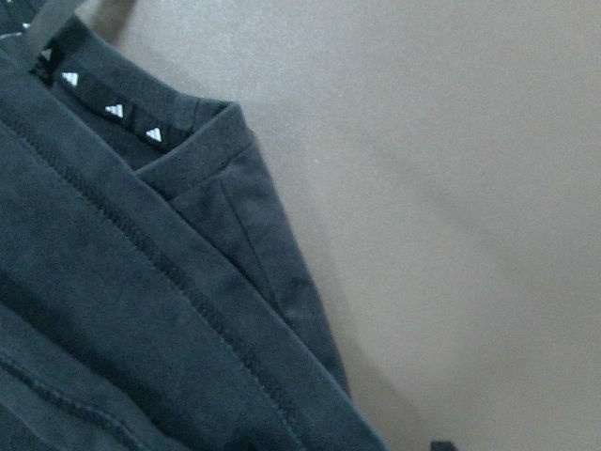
Question: Range to the spot at pixel (x=475, y=17)?
Answer: 6.7 inches

Question: How far apart, point to point, are the spot at pixel (x=475, y=17) and the spot at pixel (x=131, y=321)?
Answer: 6.9 inches

Question: I want to know how far the spot at pixel (x=131, y=321) is from the camera.
Answer: 6.1 inches

Question: What is the depth value of the spot at pixel (x=346, y=323)?
Answer: 6.2 inches

Question: How far away does the spot at pixel (x=132, y=295) sit from the point where this was shot?
Answer: 6.1 inches

Question: Estimate the distance between the camera and the spot at pixel (x=127, y=352).
Answer: 6.1 inches

Question: How far does the camera sit from the spot at pixel (x=95, y=129)?
Answer: 6.7 inches

